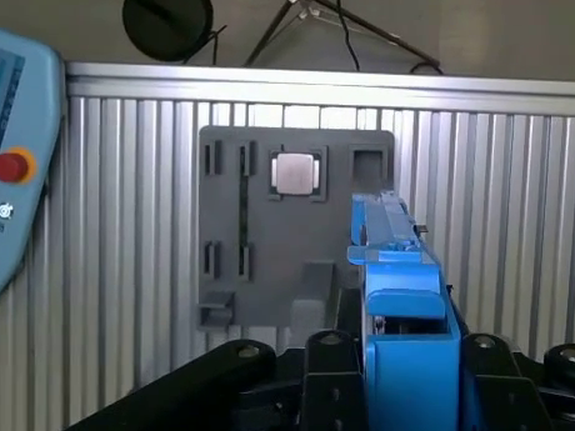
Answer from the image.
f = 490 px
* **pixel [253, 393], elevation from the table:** 44 cm
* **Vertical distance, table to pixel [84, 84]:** 0 cm
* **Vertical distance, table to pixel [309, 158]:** 2 cm
